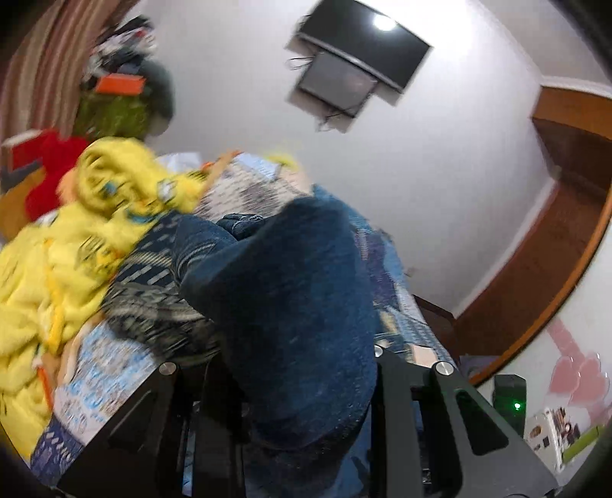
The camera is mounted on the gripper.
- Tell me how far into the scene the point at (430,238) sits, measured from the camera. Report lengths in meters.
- 1.637 m
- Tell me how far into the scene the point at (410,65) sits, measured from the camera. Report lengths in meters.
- 0.977 m
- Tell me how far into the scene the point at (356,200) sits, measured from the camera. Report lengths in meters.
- 1.513 m
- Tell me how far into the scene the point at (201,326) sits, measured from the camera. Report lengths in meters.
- 0.270 m
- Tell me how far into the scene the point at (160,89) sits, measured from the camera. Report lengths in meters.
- 0.943 m
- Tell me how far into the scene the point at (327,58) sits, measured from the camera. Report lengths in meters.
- 0.995 m
